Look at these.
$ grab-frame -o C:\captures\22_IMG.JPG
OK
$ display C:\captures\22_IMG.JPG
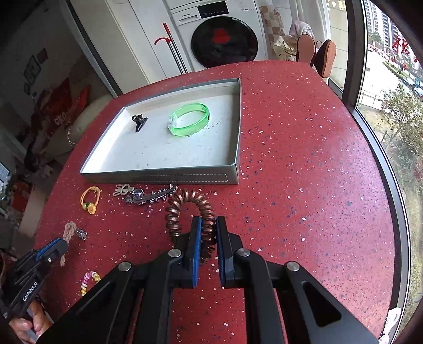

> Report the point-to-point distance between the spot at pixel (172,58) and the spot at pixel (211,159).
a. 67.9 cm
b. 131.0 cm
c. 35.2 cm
b
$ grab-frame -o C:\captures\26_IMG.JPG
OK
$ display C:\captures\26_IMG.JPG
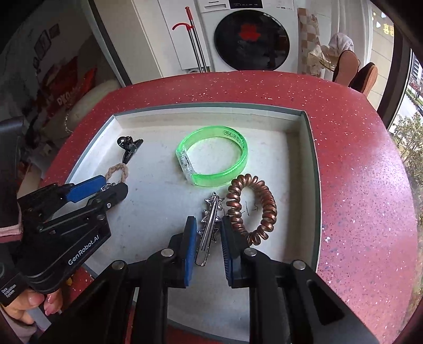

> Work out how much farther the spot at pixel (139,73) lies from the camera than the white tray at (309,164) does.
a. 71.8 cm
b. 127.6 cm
a
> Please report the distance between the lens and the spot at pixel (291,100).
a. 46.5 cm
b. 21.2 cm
b
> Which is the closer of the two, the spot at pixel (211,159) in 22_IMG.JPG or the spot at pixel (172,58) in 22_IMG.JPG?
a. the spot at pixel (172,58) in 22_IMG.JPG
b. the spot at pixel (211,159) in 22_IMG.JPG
b
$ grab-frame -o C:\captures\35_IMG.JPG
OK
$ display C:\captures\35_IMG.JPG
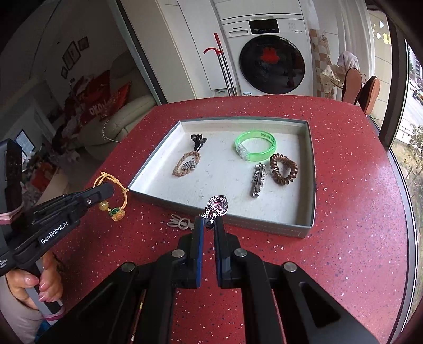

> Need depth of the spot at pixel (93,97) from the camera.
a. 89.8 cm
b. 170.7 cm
b
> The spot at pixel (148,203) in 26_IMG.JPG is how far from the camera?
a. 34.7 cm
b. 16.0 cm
b
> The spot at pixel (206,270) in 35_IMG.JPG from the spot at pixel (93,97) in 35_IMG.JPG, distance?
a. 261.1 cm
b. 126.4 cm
a
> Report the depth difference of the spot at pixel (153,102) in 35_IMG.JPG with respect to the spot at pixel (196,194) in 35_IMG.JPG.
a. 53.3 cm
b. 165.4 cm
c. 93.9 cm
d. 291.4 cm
c
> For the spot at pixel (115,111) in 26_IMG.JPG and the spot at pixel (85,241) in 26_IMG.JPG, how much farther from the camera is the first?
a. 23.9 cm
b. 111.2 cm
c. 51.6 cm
a
